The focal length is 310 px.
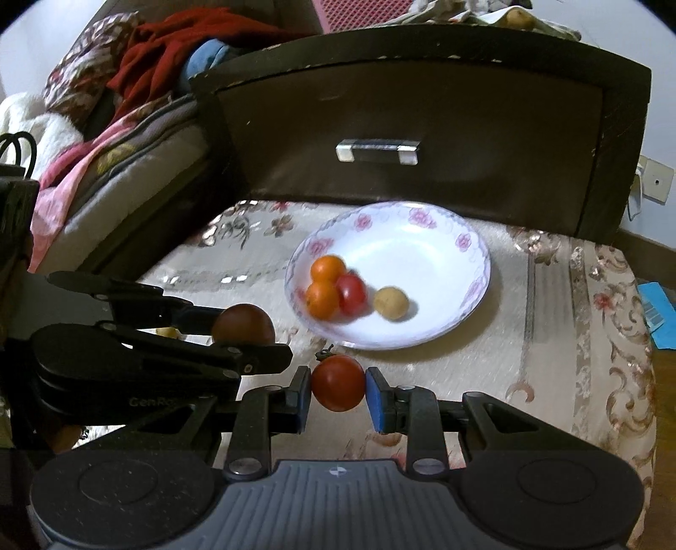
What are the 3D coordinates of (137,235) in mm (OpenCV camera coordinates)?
(-285, -88, 367)

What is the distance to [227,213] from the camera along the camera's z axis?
1.466 ft

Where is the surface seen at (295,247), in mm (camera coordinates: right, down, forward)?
(-52, -60, 360)

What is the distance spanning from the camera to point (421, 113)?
25.9 centimetres

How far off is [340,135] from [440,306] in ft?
0.719

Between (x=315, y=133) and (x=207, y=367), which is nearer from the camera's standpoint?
(x=207, y=367)

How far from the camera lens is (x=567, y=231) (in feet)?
0.863

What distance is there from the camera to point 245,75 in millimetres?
296

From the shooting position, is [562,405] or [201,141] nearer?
[562,405]

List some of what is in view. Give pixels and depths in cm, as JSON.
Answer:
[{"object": "bowl", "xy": [423, 237], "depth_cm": 30.7}, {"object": "tan round fruit", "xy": [392, 303], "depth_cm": 24.2}, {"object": "metal handle", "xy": [377, 151], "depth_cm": 29.7}, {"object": "dark fruit", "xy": [243, 324], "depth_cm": 17.5}, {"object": "small red tomato", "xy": [338, 383], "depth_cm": 13.1}, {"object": "floral cloth", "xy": [571, 317], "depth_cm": 21.6}]

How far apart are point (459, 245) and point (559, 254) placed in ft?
0.371

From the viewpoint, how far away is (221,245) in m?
0.399

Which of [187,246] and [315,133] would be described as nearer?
[315,133]

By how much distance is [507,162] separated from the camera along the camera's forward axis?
25.3 cm

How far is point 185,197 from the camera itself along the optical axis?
0.426m

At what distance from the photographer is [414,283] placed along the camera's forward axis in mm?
277

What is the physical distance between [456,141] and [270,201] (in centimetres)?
27.3

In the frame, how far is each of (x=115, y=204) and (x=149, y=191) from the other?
6.1 centimetres
